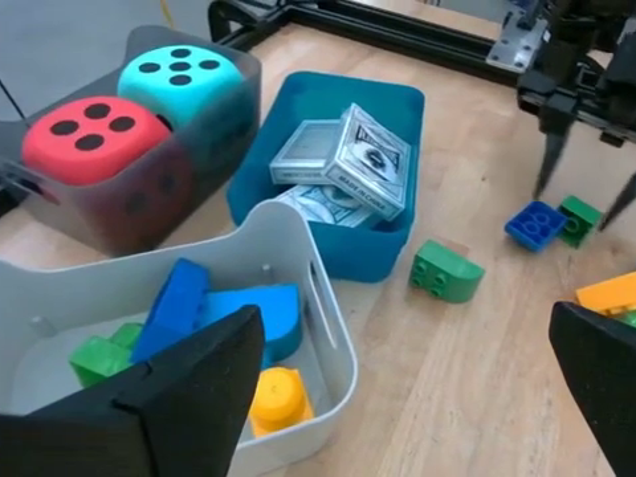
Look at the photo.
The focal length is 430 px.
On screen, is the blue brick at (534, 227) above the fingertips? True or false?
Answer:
True.
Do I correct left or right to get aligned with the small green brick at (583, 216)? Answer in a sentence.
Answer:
With the gripper as reference, the small green brick at (583, 216) sits to the right.
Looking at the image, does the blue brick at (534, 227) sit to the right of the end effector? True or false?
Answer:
True
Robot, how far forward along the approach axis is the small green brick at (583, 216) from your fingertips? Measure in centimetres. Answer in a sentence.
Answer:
The gripper's remaining advance to be level with the small green brick at (583, 216) is 24.2 cm.
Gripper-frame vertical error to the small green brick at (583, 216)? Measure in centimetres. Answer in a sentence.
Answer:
The TCP, moving up or down in the gripper frame to center on the small green brick at (583, 216), needs to go 4.4 cm down.
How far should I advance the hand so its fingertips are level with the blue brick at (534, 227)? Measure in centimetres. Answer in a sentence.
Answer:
In the pointing direction, the distance still to close between the jaws and the blue brick at (534, 227) is 24.1 cm.
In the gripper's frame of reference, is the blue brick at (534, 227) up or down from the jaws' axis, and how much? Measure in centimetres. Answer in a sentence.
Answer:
The up/down offset of the blue brick at (534, 227) from the tool axis, in the gripper frame, is 5.3 cm down.
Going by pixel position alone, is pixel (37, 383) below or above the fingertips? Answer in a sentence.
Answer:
Pixel (37, 383) appears below the fingertips in the image.
